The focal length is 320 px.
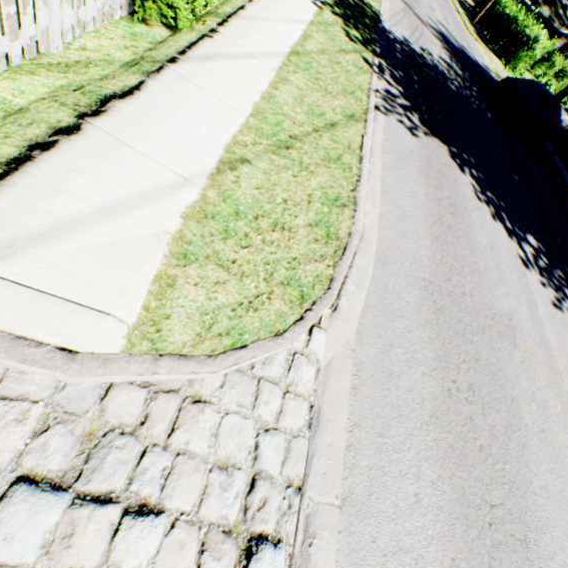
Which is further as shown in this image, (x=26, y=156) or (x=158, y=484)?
(x=26, y=156)

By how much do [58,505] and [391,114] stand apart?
28.3 ft

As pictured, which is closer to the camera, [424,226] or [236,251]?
[236,251]

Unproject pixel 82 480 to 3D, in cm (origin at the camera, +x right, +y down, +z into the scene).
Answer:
(-117, 114, 196)

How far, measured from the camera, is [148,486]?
2.09 metres

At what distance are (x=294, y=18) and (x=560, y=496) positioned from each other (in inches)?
385

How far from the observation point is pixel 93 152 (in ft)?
9.69

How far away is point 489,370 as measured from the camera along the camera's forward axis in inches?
176

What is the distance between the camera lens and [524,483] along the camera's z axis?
3.76m

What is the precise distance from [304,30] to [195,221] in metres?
6.59

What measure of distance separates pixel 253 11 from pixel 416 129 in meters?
4.53

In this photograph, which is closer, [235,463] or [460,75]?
[235,463]

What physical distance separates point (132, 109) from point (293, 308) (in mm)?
2738

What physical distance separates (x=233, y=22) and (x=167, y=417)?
21.2 ft

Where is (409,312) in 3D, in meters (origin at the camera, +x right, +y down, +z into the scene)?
(1.66, 0.37, 4.22)

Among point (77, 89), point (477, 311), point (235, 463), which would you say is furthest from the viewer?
point (477, 311)

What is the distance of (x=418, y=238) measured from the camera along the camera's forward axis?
5299mm

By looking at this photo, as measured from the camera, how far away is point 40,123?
2833 millimetres

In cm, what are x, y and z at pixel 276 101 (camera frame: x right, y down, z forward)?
(-11, -289, 496)

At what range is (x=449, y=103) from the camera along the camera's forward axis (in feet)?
35.2

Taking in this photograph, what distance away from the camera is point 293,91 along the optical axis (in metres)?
5.38

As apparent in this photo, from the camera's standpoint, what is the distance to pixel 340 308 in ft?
12.0

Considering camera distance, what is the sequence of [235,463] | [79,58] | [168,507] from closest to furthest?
[168,507] → [235,463] → [79,58]
